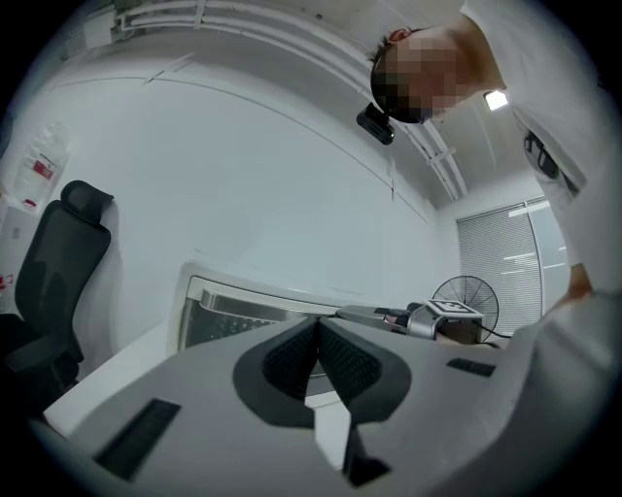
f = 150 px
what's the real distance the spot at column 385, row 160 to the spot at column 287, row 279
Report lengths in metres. 1.637 m
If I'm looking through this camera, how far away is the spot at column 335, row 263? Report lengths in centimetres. 85.4 cm
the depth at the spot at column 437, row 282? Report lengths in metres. 1.567 m
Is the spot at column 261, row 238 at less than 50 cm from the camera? no
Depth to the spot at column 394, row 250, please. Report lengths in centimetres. 115.1 cm
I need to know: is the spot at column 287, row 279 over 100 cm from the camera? no
